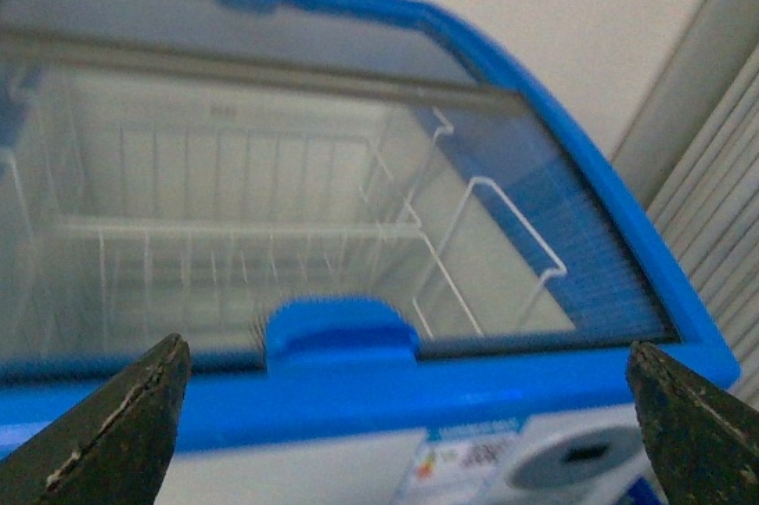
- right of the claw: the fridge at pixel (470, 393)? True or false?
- true
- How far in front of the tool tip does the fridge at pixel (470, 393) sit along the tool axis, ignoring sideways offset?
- 129 mm
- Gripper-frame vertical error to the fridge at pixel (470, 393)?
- 139 mm down
